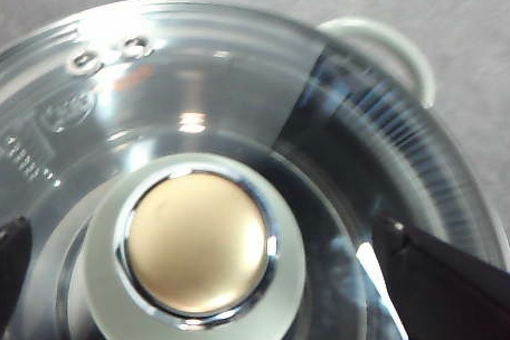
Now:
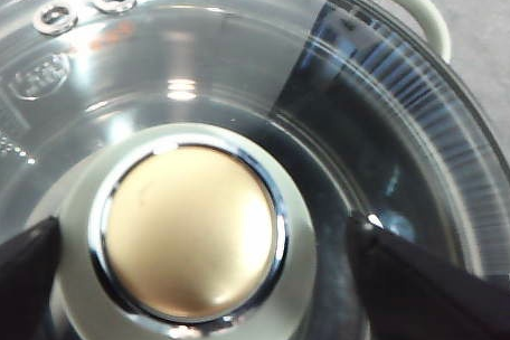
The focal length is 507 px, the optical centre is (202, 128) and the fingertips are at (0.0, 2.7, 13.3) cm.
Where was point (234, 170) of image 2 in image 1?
[235, 193]
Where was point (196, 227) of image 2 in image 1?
[203, 238]
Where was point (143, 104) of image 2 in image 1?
[159, 136]
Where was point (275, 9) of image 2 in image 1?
[278, 54]
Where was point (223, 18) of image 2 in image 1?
[230, 62]
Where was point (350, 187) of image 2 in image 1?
[346, 213]
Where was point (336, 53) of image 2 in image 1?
[333, 93]
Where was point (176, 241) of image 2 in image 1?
[186, 248]
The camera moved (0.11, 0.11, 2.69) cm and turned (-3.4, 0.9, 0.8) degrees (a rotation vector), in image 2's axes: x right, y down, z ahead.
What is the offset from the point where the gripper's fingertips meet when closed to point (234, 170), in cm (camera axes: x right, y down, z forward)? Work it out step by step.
Match in image 1: (235, 193)
Lens distortion: small
Corrected for the turn = (235, 193) rotated by (3.4, -0.9, -0.8) degrees = (228, 162)
Parallax in y = 162 - 170 = -8 px, too small to triangulate
Depth by eye ≈ 12.0 cm
Right of the camera = (x - centre x) × depth / focal length = (234 - 202) × 12.0 / 507 = 0.8 cm
Down from the camera = (y - centre y) × depth / focal length = (170 - 128) × 12.0 / 507 = 1.0 cm
Offset = (right, down, depth) - fingertips = (0.8, 1.0, 12.0) - (0.0, 2.7, 13.3) = (0.8, -1.7, -1.3) cm
Is that point where the fingertips would close? no
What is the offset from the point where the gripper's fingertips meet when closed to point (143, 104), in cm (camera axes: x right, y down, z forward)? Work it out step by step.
Match in image 1: (159, 136)
Lens distortion: small
Corrected for the turn = (159, 136) rotated by (3.4, -0.9, -0.8) degrees = (151, 107)
Parallax in x = 151 - 143 = 8 px, too small to triangulate
Depth by eye ≈ 23.1 cm
Right of the camera = (x - centre x) × depth / focal length = (143 - 202) × 23.1 / 507 = -2.7 cm
Down from the camera = (y - centre y) × depth / focal length = (104 - 128) × 23.1 / 507 = -1.1 cm
Offset = (right, down, depth) - fingertips = (-2.7, -1.1, 23.1) - (0.0, 2.7, 13.3) = (-2.7, -3.8, 9.8) cm
Is that point where the fingertips would close? no
